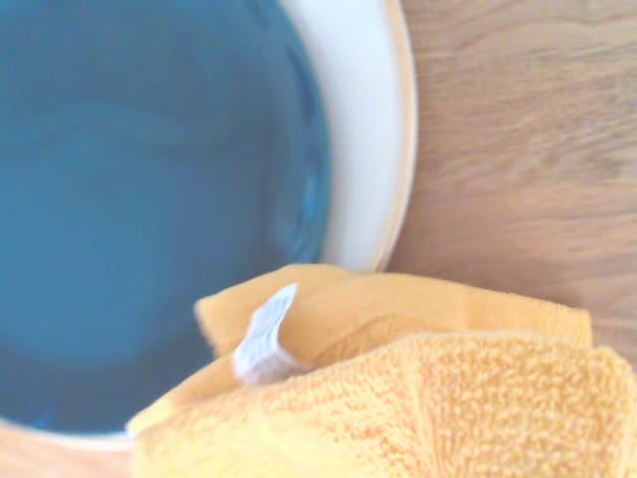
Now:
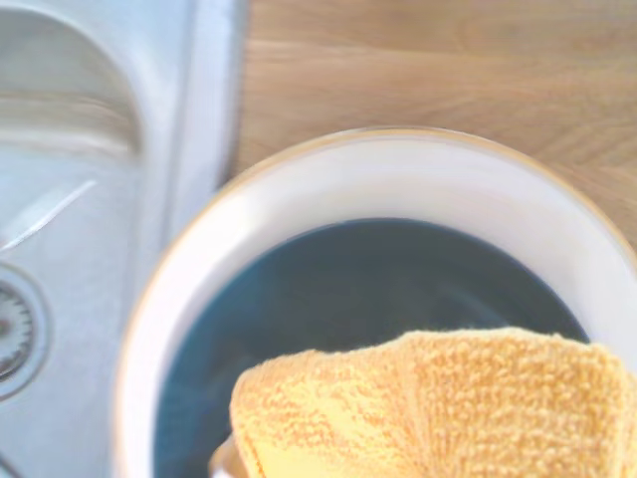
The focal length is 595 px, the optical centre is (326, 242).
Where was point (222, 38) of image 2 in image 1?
out of view
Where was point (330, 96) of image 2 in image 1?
out of view
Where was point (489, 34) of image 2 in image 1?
out of view
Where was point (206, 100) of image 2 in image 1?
out of view
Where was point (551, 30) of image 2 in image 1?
out of view
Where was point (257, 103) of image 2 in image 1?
out of view
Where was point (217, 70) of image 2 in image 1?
out of view
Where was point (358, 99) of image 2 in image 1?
out of view
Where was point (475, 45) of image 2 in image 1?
out of view
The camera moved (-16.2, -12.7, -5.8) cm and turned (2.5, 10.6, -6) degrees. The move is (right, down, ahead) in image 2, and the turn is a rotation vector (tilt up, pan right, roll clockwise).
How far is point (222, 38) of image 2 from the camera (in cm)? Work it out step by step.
In image 1: out of view, so can't triangulate
Estimated depth ~ 30.9 cm
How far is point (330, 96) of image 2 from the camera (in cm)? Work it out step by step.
In image 1: out of view, so can't triangulate
Estimated depth ~ 30.4 cm
